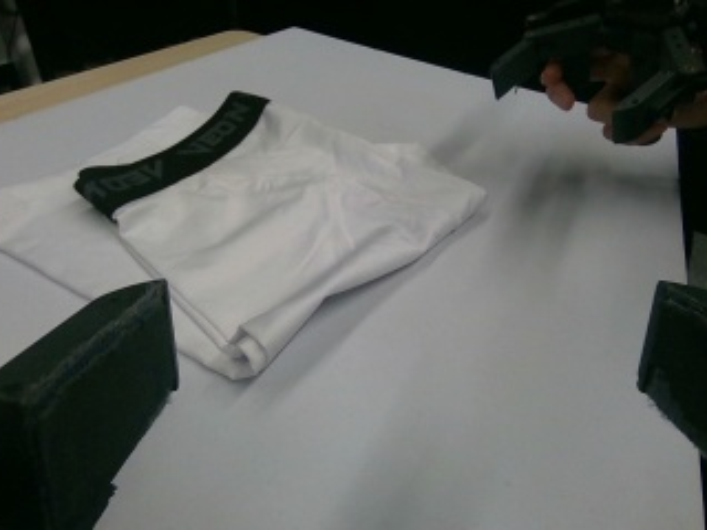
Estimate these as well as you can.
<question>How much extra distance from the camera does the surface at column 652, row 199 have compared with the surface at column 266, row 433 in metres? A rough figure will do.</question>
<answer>Around 0.19 m</answer>
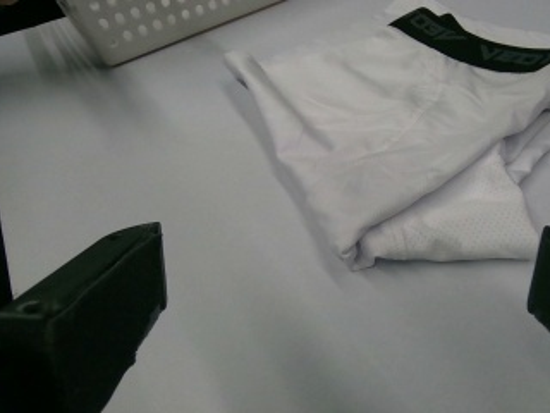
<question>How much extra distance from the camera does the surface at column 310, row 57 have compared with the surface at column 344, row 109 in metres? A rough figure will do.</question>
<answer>Around 0.06 m</answer>
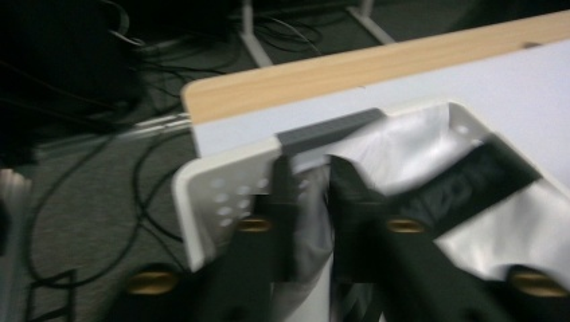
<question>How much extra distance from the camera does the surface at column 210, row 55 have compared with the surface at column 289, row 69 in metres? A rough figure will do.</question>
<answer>Around 1.12 m</answer>
